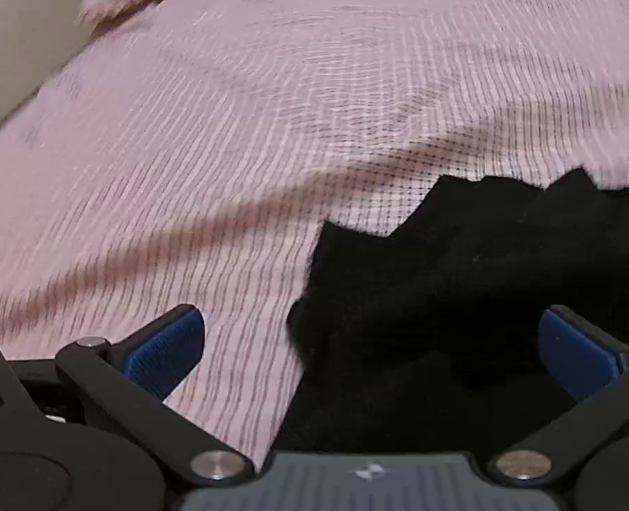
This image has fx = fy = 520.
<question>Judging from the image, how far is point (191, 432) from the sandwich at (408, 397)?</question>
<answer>Sandwich not found</answer>
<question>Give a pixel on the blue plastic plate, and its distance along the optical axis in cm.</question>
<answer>Not found</answer>
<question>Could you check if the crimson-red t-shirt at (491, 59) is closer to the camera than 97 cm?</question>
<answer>Not in the image</answer>
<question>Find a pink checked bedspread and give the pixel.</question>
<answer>(374, 67)</answer>
